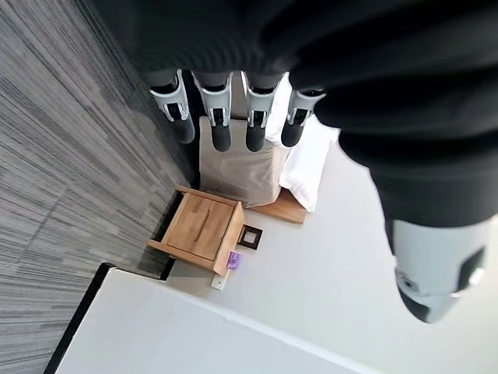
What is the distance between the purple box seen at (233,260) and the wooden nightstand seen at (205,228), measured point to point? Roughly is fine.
11 inches.
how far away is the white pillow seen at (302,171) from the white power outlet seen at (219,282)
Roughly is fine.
33 inches.
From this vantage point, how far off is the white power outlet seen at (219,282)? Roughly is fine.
58 inches.
